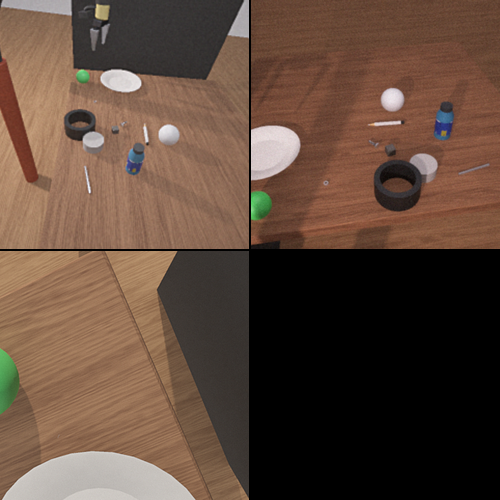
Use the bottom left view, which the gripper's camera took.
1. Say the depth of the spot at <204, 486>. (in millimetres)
about 248 mm
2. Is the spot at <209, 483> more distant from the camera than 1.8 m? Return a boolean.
false
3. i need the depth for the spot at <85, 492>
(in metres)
about 0.250 m
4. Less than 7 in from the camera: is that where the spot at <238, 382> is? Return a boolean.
false
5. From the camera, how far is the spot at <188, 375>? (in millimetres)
about 1161 mm
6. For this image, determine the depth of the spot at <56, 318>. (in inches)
about 8.9 in
